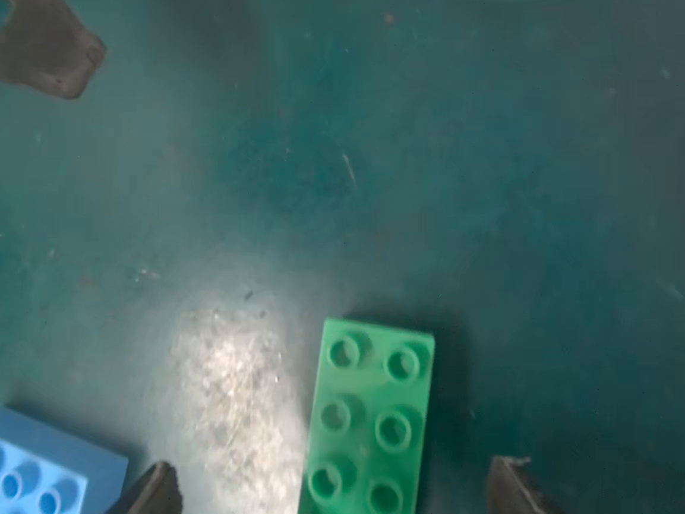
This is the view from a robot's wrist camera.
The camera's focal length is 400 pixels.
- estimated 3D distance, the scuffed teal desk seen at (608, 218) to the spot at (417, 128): 7 cm.
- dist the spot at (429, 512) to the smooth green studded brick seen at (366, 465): 3 cm.
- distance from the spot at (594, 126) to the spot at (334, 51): 9 cm.
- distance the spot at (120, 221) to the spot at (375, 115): 11 cm.
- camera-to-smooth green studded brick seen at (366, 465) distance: 11 cm.
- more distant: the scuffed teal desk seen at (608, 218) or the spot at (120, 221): The spot at (120, 221).
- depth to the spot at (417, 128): 14 cm.
